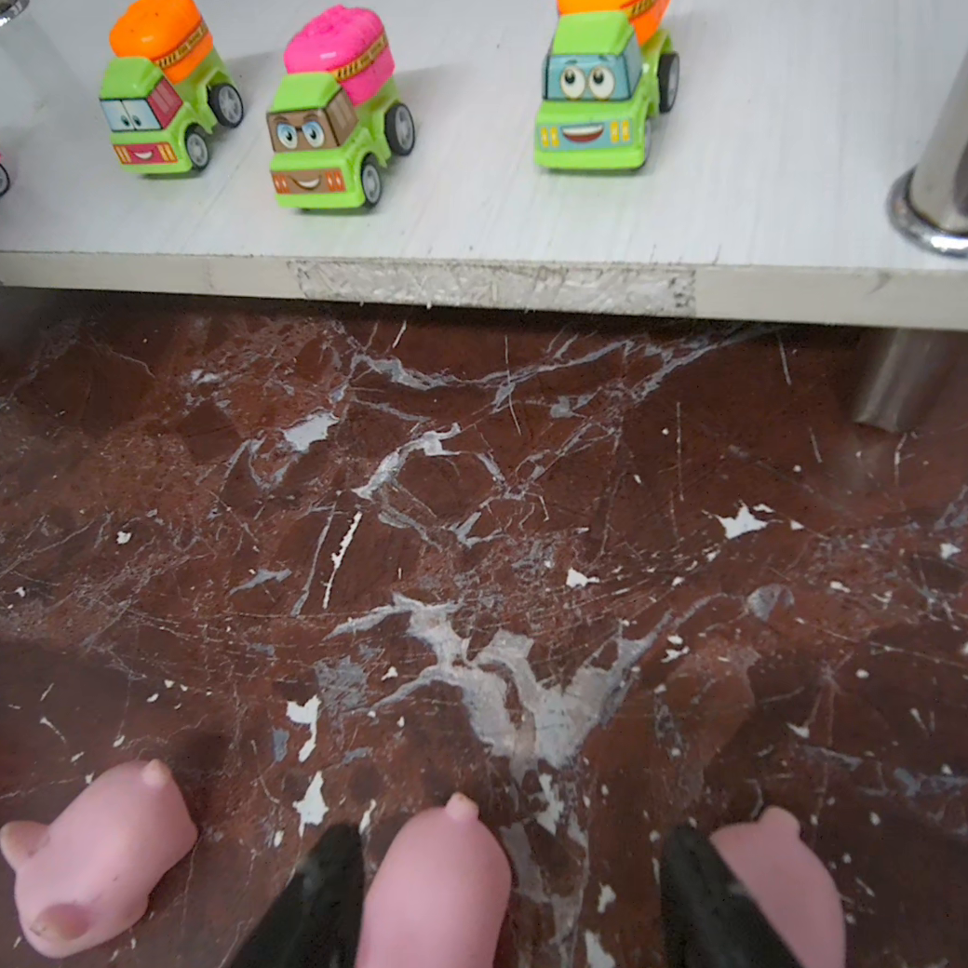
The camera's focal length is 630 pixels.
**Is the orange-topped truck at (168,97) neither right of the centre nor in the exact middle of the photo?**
Yes

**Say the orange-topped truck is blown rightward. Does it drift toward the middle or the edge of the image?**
The middle

